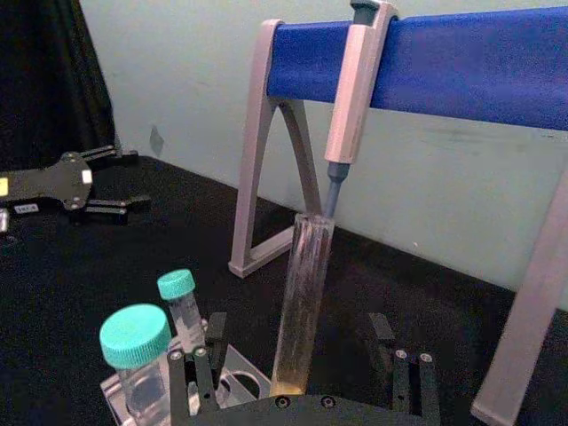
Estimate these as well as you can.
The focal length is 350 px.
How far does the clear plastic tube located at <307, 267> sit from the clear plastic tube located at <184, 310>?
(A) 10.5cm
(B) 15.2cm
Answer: A
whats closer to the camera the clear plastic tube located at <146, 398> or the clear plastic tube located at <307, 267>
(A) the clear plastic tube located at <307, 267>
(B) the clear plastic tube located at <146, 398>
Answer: A
